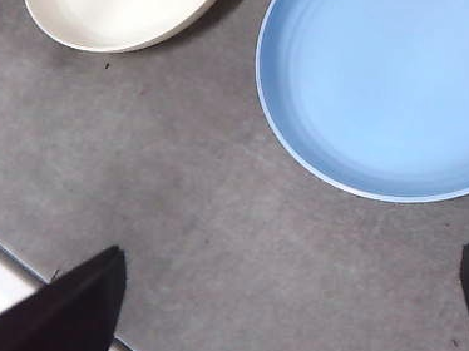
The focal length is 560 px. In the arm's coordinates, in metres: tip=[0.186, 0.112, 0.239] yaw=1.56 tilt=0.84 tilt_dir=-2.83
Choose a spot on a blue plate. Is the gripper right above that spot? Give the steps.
Blue plate: at (424, 57)
Spot straight below the gripper: (426, 332)
Gap right in the picture: about 0.015 m
Gap up in the picture: about 0.164 m
Picture right, in the arm's axes = (cos(yaw), sin(yaw)) = (cos(1.56), sin(1.56)) = (0.011, 1.000)
Picture up, in the arm's axes = (-sin(yaw), cos(yaw)) = (-1.000, 0.011)
Move = gap right * picture right + gap up * picture up = 0.015 * (0.011, 1.000) + 0.164 * (-1.000, 0.011) = (-0.164, 0.017) m
Goal = tip + move = (0.186, 0.112) + (-0.164, 0.017) = (0.022, 0.129) m
Distance to move = sqrt((-0.164)^2 + 0.017^2) = 0.165 m
Lined up (within 0.02 m)? 0.165 >= 0.02, so no
